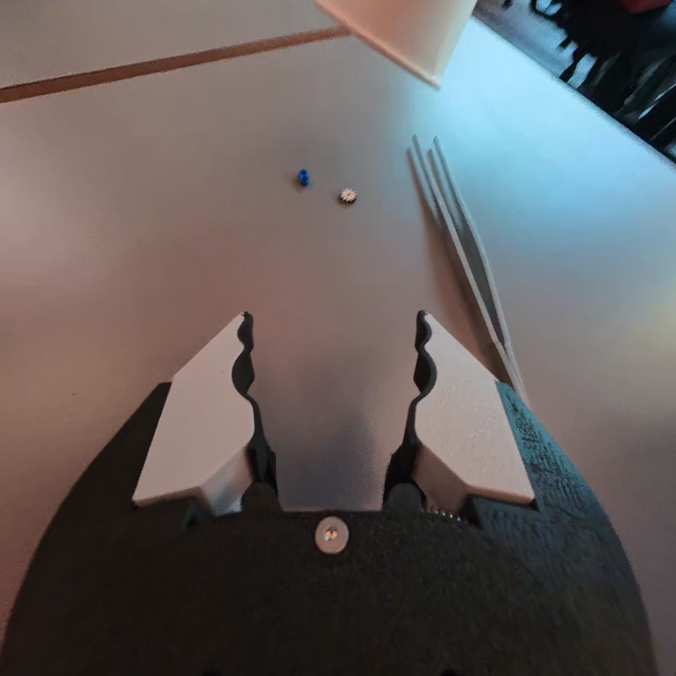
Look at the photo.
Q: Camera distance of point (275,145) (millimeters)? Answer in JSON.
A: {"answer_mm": 262}
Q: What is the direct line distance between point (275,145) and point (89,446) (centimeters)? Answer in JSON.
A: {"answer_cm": 27.2}
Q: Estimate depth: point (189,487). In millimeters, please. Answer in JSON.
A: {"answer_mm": 60}
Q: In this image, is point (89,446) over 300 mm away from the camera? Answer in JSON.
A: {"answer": false}
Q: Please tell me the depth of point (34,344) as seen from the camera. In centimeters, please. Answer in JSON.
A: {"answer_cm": 16.8}
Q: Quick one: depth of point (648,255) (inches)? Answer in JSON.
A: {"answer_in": 10.8}
